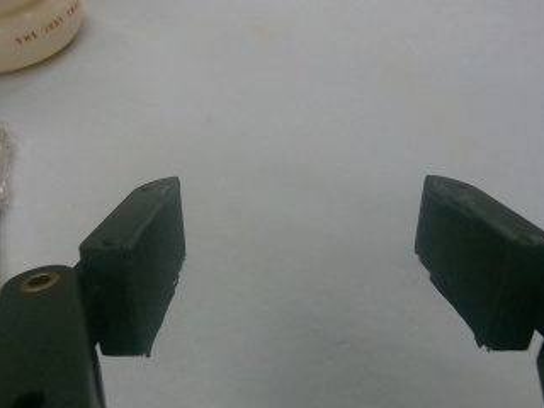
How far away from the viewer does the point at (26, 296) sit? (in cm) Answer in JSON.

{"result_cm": 6.3}

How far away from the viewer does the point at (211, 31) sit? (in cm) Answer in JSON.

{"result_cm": 26.1}

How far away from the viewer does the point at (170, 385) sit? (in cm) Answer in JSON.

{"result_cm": 13.2}

